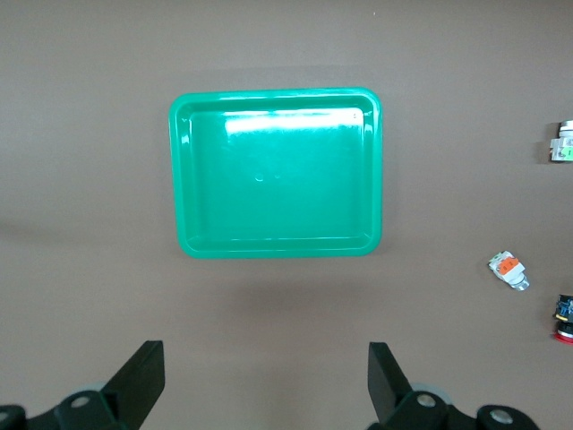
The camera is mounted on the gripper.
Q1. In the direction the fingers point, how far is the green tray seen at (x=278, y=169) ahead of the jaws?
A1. 42.3 centimetres.

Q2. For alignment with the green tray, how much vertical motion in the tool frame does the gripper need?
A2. Up: 10.7 centimetres.

